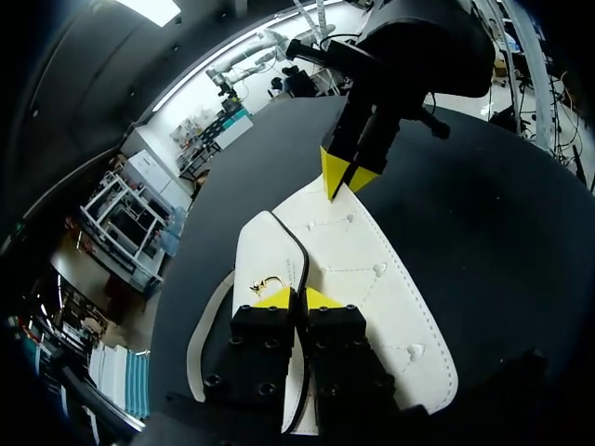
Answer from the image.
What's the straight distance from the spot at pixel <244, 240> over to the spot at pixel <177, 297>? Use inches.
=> 10.1 in
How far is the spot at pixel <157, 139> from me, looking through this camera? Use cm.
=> 443.9 cm
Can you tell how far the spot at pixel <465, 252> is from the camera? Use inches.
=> 4.4 in
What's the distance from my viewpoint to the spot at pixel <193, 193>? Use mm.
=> 5108 mm
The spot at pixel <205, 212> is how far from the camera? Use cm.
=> 53.0 cm
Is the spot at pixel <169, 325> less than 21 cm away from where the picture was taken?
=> no
